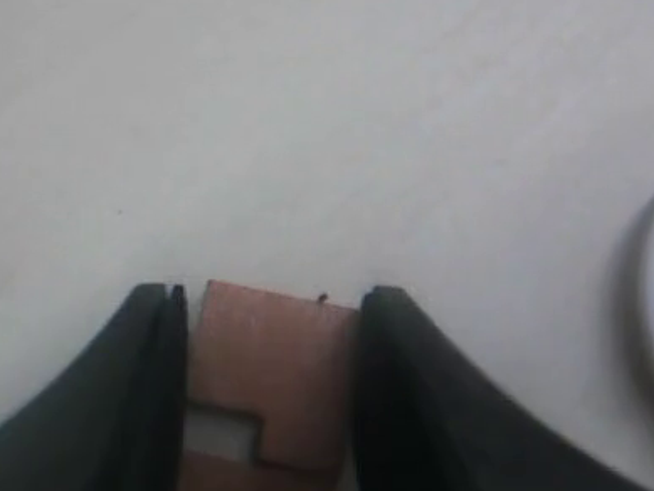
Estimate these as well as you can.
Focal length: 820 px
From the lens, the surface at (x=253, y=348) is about 12 cm away.
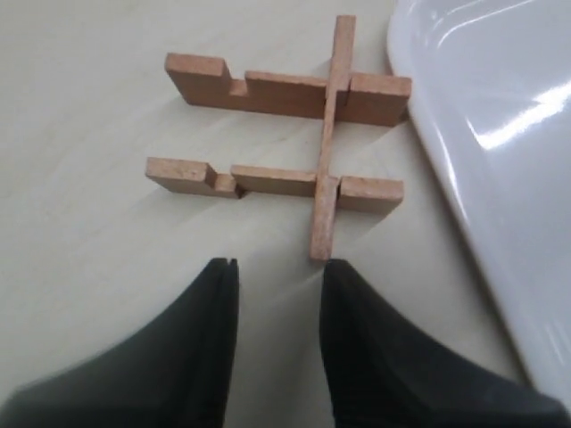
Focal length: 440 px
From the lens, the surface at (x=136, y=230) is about 15 cm away.
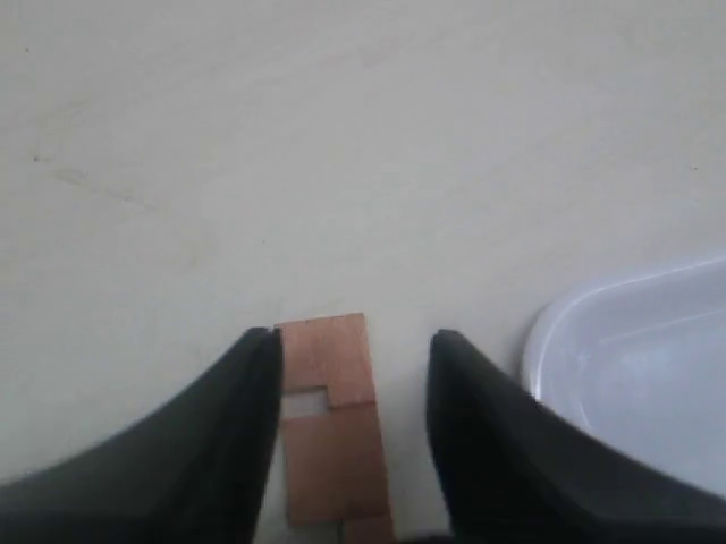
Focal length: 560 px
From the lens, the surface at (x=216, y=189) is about 18 cm away.
